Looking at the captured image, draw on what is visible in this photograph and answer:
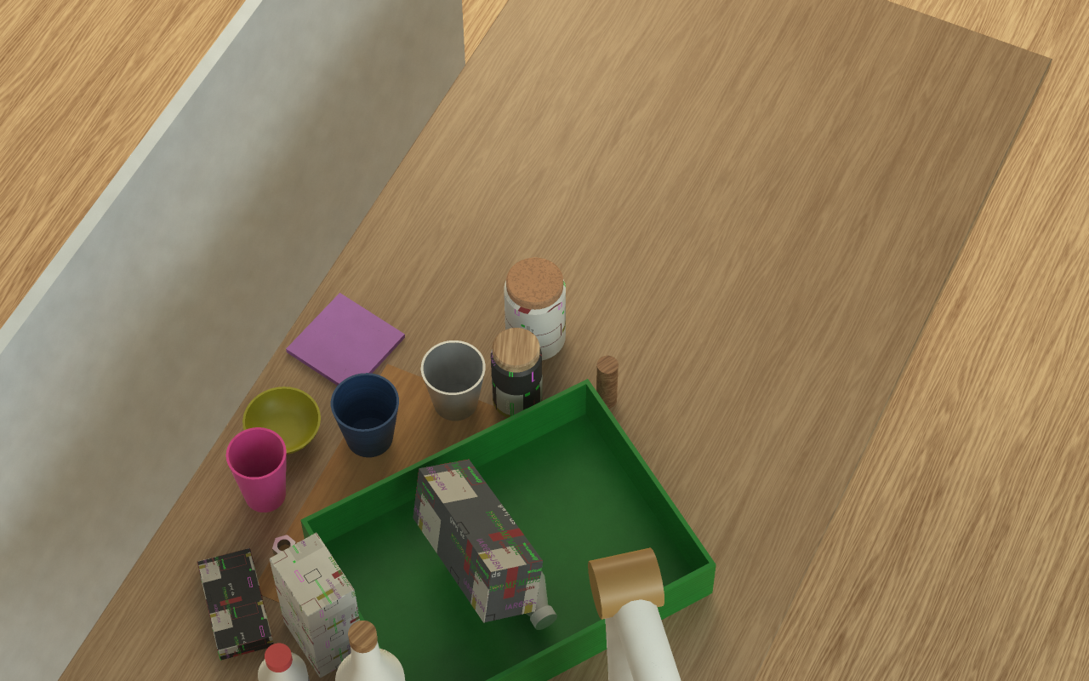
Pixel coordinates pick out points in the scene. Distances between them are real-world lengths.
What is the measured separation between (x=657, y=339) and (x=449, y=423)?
29.6 cm

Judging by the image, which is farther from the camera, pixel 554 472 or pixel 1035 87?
pixel 1035 87

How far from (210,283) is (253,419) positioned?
0.419 metres

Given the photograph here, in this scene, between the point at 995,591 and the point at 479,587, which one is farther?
the point at 995,591

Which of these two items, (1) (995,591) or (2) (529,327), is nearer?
(2) (529,327)

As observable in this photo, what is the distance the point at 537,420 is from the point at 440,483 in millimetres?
207

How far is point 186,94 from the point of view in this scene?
2.920 m

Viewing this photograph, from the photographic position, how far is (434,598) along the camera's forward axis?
2718 mm

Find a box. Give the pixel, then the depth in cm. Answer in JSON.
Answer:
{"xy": [235, 603], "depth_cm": 269.0}

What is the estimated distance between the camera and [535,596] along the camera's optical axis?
2.570 metres

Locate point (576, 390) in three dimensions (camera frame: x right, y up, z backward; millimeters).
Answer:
(40, -62, -2798)

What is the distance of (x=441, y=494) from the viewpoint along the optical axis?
2627 millimetres

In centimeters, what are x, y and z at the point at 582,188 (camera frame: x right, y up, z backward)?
(5.2, 20.7, -305.9)

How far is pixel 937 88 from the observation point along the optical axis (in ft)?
10.338

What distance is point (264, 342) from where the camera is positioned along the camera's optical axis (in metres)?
3.485

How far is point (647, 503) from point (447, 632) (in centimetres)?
30.0

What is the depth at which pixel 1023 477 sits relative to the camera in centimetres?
361.9

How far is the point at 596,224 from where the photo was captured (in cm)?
302.6
